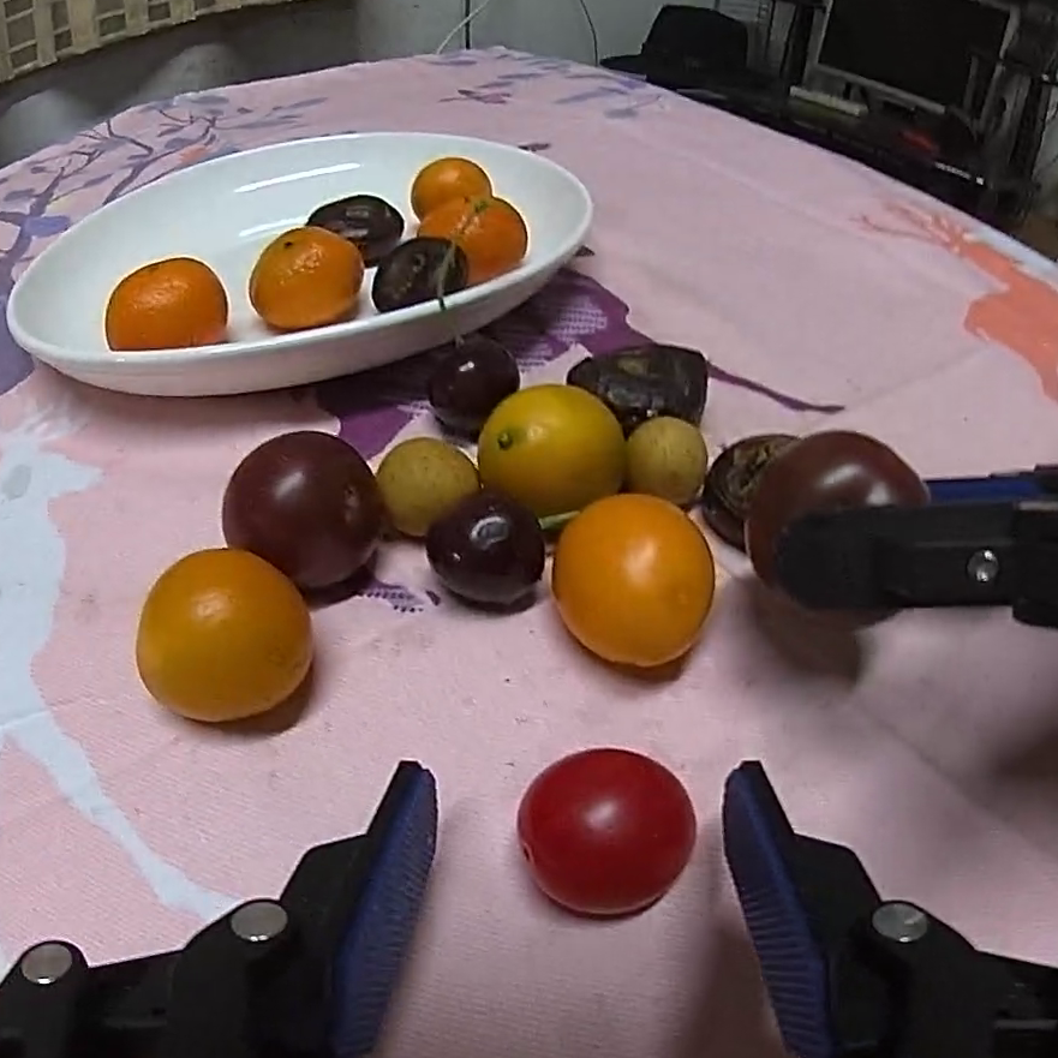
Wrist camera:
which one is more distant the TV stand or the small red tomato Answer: The TV stand.
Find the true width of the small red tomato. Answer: Around 3.0 cm.
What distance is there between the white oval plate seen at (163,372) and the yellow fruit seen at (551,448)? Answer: Around 12.3 cm.
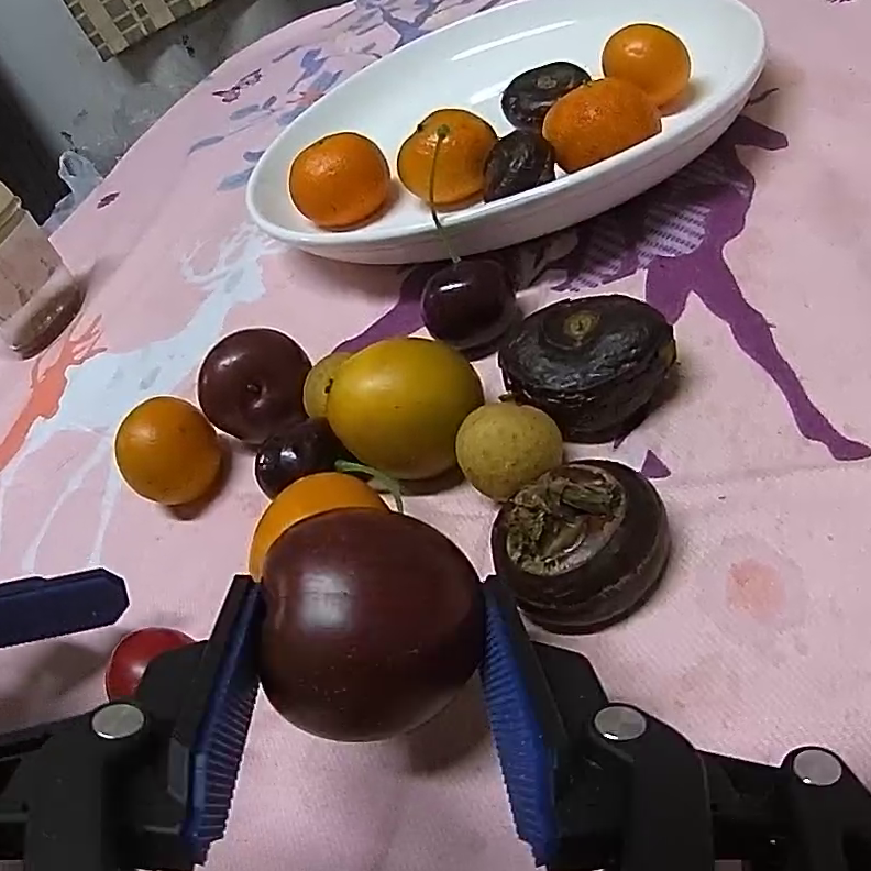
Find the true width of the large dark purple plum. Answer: Around 3.7 cm.
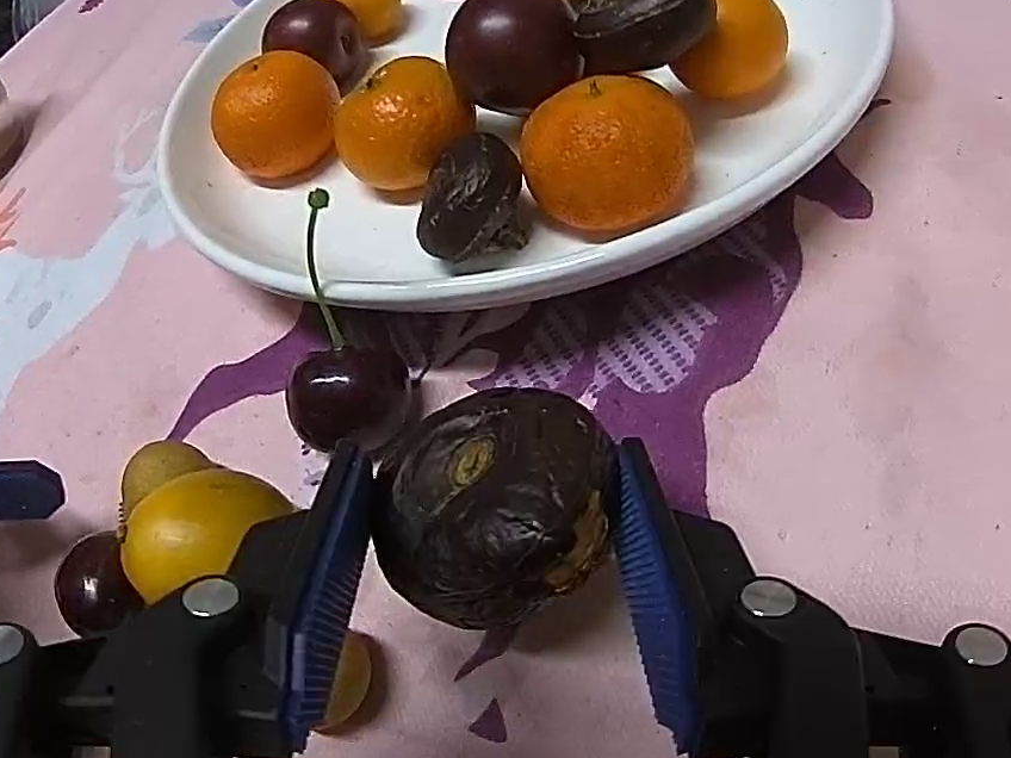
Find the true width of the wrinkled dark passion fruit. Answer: Around 3.6 cm.
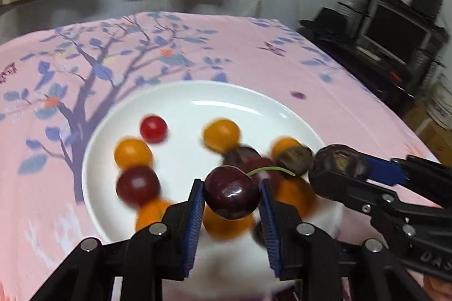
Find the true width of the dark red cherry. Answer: Around 3.0 cm.
